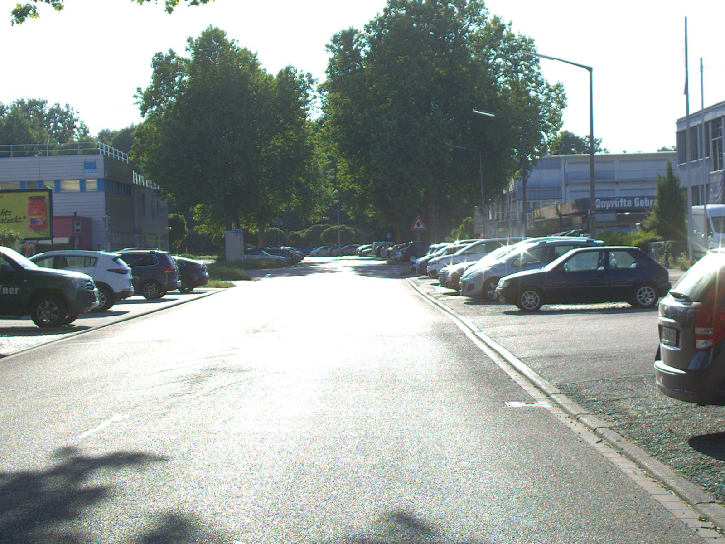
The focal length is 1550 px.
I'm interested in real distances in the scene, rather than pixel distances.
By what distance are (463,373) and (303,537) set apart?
1171 centimetres

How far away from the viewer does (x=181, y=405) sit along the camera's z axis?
1603cm

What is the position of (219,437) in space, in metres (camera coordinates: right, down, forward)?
(-1.22, 1.39, 13.17)

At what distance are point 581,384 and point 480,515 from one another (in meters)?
8.83

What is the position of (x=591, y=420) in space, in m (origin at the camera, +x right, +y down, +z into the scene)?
(2.12, 1.37, 14.35)

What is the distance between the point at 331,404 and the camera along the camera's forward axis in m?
16.2

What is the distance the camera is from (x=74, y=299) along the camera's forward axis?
33.9 meters

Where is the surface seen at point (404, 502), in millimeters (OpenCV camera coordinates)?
(265, 1421, 9666)

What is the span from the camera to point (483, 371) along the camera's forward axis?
66.4 feet

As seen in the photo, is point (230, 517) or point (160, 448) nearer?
point (230, 517)

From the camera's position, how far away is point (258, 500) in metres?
9.70

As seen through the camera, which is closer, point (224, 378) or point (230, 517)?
point (230, 517)

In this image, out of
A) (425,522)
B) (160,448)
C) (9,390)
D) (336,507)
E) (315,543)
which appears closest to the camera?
(315,543)

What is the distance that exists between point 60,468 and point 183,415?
3728 millimetres

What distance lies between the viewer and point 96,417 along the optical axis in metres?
15.2

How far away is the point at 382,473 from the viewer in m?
10.9

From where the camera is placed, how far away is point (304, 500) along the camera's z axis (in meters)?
9.79

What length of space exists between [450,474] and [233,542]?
3.02 m

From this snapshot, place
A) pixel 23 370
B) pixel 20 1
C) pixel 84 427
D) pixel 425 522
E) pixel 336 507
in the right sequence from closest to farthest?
pixel 425 522, pixel 336 507, pixel 84 427, pixel 23 370, pixel 20 1

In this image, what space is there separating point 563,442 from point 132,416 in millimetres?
4539

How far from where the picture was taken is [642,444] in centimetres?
1251

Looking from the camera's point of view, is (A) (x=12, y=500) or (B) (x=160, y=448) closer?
(A) (x=12, y=500)

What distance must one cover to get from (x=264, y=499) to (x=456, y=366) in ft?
37.6
